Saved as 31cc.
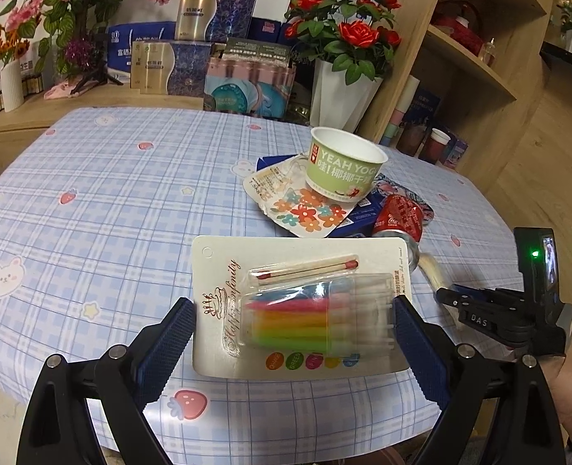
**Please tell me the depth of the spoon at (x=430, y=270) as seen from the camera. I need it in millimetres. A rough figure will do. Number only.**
302

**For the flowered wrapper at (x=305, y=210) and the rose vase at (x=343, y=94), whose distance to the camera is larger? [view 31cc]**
rose vase

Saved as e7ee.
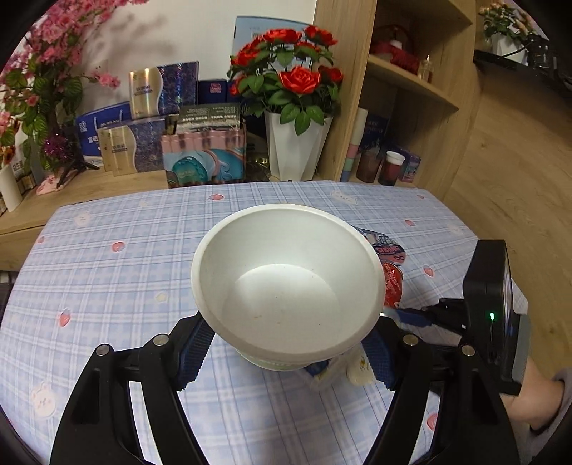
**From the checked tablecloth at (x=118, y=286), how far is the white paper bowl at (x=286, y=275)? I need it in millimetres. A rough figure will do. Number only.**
266

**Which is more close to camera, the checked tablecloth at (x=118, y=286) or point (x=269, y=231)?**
point (x=269, y=231)

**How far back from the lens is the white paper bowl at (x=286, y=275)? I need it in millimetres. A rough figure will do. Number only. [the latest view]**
142

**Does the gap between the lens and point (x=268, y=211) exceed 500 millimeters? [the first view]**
No

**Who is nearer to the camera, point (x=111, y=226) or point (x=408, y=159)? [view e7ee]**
point (x=111, y=226)

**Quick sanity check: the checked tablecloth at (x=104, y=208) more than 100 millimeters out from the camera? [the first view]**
Yes

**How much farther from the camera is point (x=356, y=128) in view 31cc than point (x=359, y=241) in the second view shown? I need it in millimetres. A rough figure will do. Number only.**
568

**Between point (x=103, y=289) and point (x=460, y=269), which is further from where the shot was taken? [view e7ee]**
point (x=460, y=269)

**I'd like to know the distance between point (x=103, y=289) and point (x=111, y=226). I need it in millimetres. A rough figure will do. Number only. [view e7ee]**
157

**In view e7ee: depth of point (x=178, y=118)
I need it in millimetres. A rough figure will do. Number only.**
505

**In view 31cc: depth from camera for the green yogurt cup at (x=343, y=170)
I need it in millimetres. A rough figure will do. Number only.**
239

